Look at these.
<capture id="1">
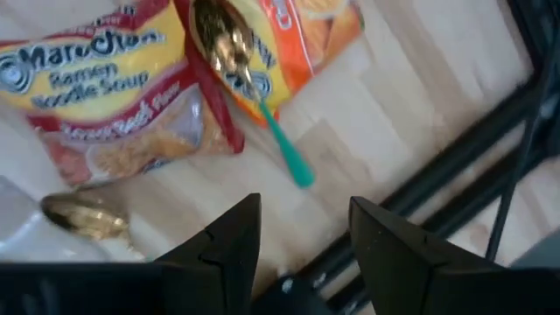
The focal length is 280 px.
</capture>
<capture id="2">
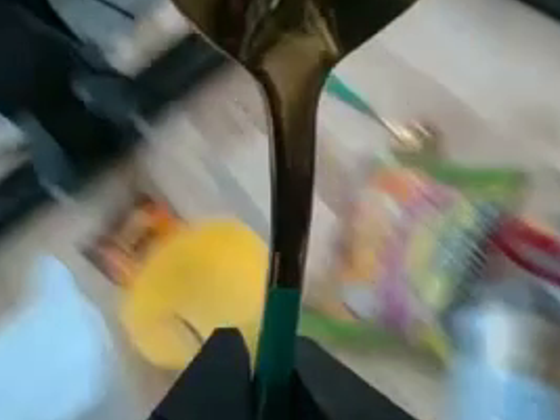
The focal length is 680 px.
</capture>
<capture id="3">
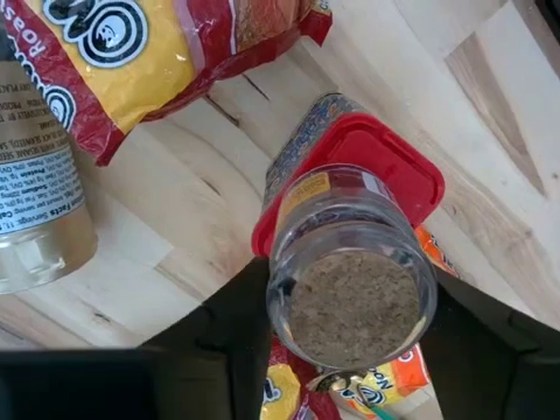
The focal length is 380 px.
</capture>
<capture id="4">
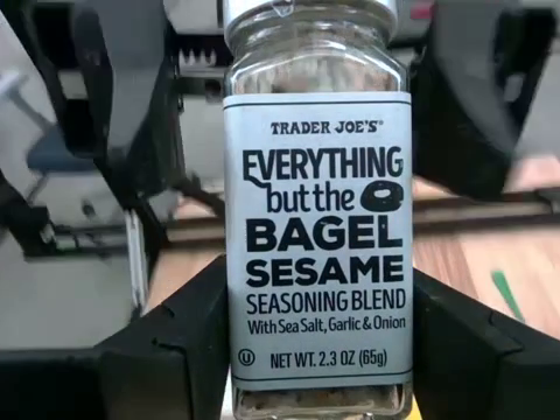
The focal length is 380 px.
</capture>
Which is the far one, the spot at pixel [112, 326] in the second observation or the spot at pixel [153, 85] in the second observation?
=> spot at pixel [153, 85] in the second observation
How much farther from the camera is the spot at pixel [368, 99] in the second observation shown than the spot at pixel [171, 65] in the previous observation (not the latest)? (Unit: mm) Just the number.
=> 466
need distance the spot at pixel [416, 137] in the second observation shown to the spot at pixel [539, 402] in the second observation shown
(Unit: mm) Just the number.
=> 241
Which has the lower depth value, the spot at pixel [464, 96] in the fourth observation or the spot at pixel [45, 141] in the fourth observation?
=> spot at pixel [464, 96] in the fourth observation
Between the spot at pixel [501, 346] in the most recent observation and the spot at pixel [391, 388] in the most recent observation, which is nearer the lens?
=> spot at pixel [501, 346] in the most recent observation
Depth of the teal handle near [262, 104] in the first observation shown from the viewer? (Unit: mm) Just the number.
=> 211
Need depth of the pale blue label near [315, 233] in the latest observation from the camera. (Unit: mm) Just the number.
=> 79
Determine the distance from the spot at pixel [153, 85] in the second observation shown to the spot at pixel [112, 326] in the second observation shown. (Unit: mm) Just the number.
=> 273
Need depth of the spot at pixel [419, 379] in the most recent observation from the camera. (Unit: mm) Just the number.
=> 82
